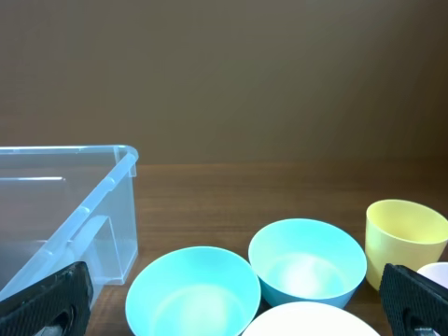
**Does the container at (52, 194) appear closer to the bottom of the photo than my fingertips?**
no

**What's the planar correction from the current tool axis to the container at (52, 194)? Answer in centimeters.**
22.9 cm to the left, 10.7 cm down

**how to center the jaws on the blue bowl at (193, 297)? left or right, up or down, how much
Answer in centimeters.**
5.4 cm to the left, 18.5 cm down

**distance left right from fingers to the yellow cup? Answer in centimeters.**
18.4 cm to the right

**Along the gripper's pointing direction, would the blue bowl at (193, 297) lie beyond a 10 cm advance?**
yes

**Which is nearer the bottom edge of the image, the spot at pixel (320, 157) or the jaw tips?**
the jaw tips

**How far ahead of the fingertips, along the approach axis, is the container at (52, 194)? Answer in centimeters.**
23.8 cm

